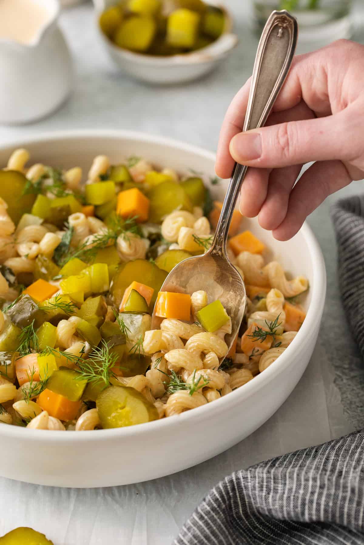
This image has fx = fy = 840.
Q1. I'd like the real length of the dill pickle slice @ (124, 407), please.
A: 6.0 cm
B: 2.9 cm
A1. B

Q2. Is the spoon bowl @ (211, 283) more than 2 cm in width?
A: No
B: Yes
A2. B

Q3. length the orange cheddar cheese cube @ (58, 405) please
A: 2.0 cm
B: 0.9 cm
A3. A

Q4. From this vantage point, how far off is the orange cheddar cheese cube @ (58, 405)?
A: 26.6 cm
B: 41.4 cm
C: 17.1 cm
D: 64.4 cm
A4. B

Q5. Determine whether the dill pickle slice @ (124, 407) or the spoon bowl @ (211, 283) is closer to the camera.
A: the spoon bowl
B: the dill pickle slice
A5. B

